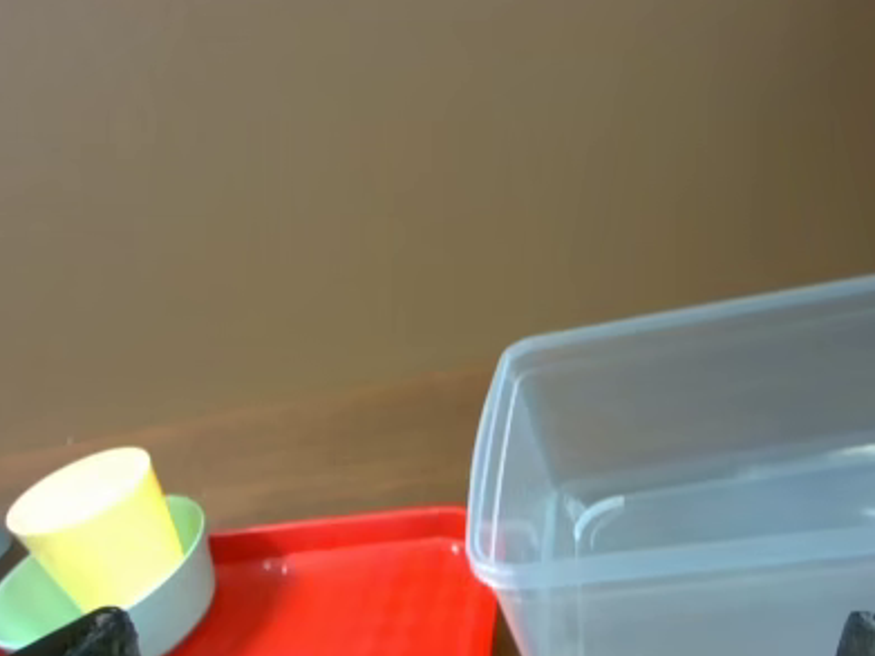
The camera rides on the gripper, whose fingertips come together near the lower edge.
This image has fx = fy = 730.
**Quick one: is the bowl at (32, 607) leftward of the tool tip?**
Yes.

**How far forward must the end effector still travel before its fingertips draw level with the bowl at (32, 607)?**
229 millimeters.

